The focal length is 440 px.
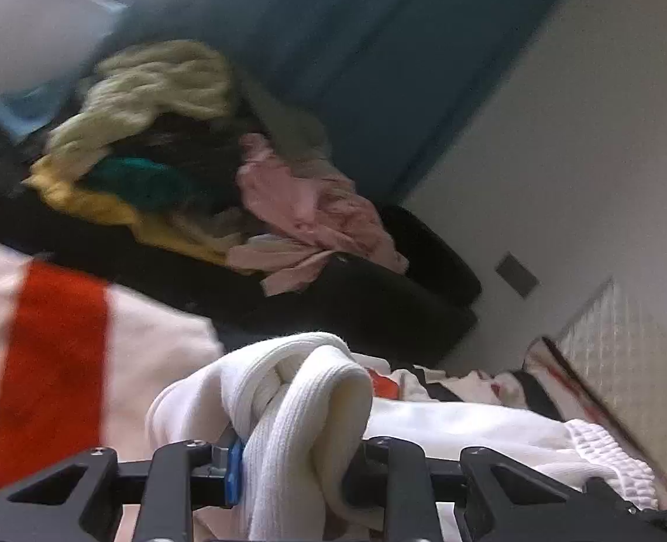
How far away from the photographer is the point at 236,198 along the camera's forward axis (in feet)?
3.706

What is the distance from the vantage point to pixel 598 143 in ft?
4.501

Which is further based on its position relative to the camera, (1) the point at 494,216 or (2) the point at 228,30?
(1) the point at 494,216

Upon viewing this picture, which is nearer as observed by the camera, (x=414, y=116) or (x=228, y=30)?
(x=228, y=30)

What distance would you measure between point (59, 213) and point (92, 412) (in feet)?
2.252

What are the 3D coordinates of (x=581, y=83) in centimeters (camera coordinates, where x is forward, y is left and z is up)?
(147.9, -103.4, 78.9)

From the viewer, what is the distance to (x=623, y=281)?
117.6cm

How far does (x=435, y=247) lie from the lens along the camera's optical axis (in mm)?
1741

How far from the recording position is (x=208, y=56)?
1167 mm

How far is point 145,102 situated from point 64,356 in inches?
33.96

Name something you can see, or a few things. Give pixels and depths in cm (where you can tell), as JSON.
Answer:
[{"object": "white knit sweater", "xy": [308, 397]}, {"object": "quilted headboard", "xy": [652, 380], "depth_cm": 96.4}]

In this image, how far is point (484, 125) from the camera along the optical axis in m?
1.811

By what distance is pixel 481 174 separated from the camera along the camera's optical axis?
1752mm

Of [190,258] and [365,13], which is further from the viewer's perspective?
[365,13]

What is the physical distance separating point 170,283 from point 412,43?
129.3 cm

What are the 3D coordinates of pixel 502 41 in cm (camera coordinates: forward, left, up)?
(169.3, -78.5, 105.2)

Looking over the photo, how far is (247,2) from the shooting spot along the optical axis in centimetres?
120.8

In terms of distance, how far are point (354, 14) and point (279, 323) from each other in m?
1.118
